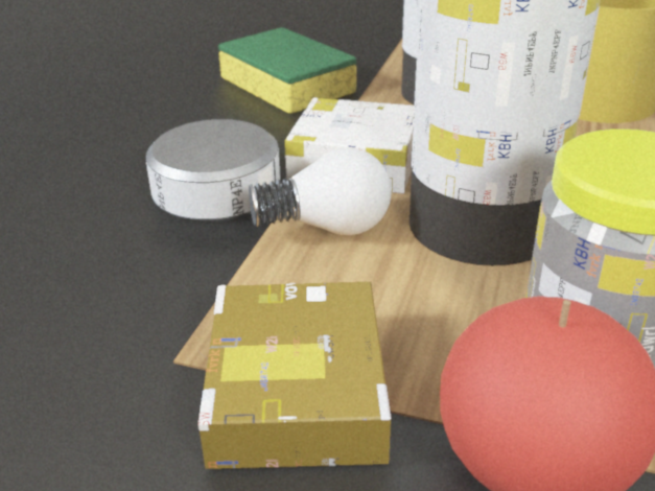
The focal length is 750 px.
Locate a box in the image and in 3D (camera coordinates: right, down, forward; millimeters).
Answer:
[295, 378], at (-13, 55, 313)

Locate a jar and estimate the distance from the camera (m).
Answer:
[631, 235], 0.287 m

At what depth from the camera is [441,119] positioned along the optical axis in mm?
392

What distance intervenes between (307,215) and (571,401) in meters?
0.213

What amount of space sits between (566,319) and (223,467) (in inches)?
5.82

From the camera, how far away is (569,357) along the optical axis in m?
0.257

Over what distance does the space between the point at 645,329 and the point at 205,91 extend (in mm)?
448

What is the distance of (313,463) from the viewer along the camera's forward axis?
0.308 meters

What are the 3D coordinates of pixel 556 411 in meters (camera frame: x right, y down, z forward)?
(0.075, 0.054, 0.250)

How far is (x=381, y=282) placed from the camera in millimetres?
413

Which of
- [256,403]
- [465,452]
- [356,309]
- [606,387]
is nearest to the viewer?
[606,387]

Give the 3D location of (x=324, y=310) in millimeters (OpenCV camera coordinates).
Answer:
(-2, 30, 350)

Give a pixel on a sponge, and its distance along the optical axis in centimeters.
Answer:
(287,69), 60.2 centimeters

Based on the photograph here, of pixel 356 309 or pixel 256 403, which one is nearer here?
pixel 256 403

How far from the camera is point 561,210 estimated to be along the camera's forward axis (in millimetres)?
305

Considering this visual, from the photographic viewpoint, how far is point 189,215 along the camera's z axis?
1.526 ft

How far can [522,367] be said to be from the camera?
0.848 feet

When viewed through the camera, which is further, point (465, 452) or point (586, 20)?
point (586, 20)

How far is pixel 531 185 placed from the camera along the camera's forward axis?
0.398m

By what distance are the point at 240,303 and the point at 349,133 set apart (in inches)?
7.25

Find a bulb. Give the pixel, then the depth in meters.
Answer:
[327,194], 0.423 meters
